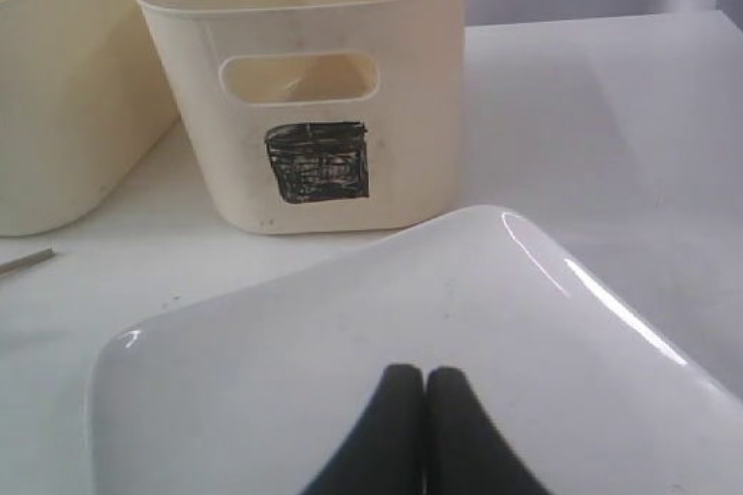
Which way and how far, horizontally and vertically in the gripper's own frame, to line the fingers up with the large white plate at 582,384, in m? Right by 0.075 m and down by 0.109 m
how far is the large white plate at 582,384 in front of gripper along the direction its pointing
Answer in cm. 17.3 cm
